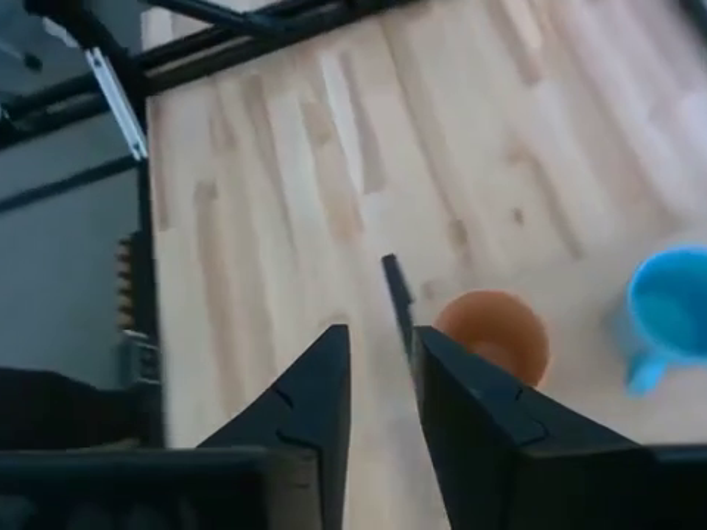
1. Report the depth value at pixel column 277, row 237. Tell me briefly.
The distance from the camera to pixel column 277, row 237 is 23.7 inches.
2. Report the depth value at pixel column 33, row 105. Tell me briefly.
The distance from the camera to pixel column 33, row 105 is 29.5 inches.
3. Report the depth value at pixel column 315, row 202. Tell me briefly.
The distance from the camera to pixel column 315, row 202 is 24.0 inches.
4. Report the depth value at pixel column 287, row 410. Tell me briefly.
The distance from the camera to pixel column 287, row 410 is 2.6 inches.
